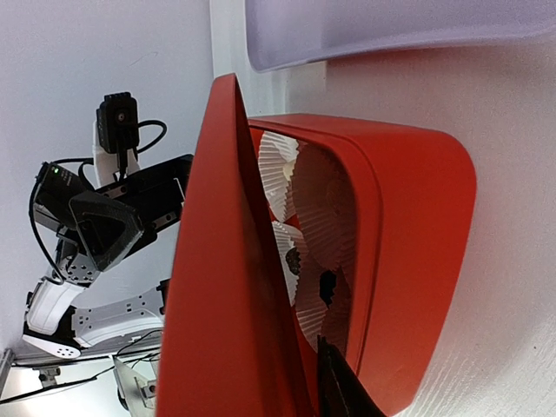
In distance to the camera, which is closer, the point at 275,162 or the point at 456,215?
the point at 456,215

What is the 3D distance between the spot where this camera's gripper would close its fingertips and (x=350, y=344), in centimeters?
3.1

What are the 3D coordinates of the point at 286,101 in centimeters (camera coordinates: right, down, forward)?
(1.3, -9.6, 25.5)

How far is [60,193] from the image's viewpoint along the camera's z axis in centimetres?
26.5

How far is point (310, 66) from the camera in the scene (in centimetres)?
20.0

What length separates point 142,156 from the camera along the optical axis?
0.571 m

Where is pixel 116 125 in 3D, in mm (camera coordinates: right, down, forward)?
(-140, -75, 238)

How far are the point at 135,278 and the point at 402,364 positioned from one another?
2.235 ft

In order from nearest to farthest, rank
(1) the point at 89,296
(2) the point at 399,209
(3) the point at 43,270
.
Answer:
1. (2) the point at 399,209
2. (3) the point at 43,270
3. (1) the point at 89,296

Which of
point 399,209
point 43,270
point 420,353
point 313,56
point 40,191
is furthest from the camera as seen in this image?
point 43,270

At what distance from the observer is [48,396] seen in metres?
0.702

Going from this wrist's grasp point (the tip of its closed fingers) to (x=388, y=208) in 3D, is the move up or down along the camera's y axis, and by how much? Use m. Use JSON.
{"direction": "up", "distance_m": 0.052}

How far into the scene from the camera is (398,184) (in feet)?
0.277

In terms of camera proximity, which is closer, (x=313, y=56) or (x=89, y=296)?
(x=313, y=56)

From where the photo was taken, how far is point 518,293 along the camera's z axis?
0.272 feet

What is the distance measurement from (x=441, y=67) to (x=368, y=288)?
9.3 cm

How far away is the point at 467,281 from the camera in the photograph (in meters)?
0.108

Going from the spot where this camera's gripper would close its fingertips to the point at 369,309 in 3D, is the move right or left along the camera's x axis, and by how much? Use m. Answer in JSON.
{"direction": "right", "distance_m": 0.035}

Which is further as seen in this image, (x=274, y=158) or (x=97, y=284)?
(x=97, y=284)

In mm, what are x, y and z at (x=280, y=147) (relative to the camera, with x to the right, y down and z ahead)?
(7, -52, 248)

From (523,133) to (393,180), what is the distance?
5.2 cm

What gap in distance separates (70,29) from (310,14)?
0.542 m

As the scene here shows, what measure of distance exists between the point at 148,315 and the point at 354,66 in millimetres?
483

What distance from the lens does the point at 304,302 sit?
23.2 centimetres

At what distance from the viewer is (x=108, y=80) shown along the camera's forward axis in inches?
19.52

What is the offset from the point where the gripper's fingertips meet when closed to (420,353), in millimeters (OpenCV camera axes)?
(74, 20, 31)

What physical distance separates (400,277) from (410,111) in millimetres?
77
